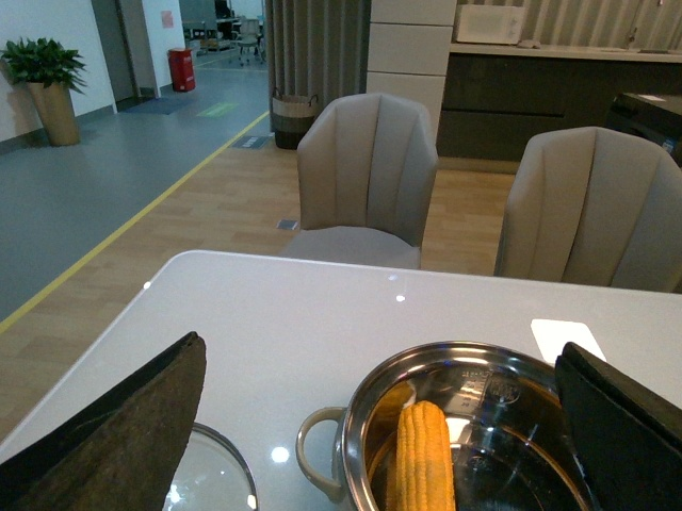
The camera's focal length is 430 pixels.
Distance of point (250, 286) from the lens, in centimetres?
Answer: Approx. 75.1 cm.
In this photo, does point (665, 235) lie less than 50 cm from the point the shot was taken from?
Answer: Nope.
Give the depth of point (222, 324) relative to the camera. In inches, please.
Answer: Approx. 26.2 in.
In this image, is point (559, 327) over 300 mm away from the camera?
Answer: Yep.
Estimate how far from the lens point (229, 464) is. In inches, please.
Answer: Approx. 18.0 in.
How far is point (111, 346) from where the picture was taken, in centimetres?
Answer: Approx. 61.3 cm.
